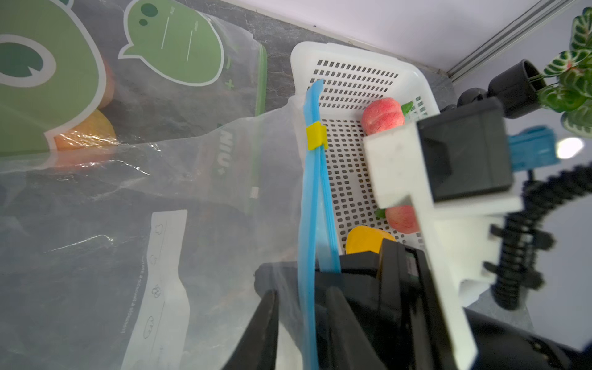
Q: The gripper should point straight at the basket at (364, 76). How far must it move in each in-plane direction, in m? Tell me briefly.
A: Approximately 0.108 meters right and 0.080 meters up.
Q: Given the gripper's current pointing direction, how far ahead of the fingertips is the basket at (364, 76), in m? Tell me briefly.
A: That'd be 0.312 meters.
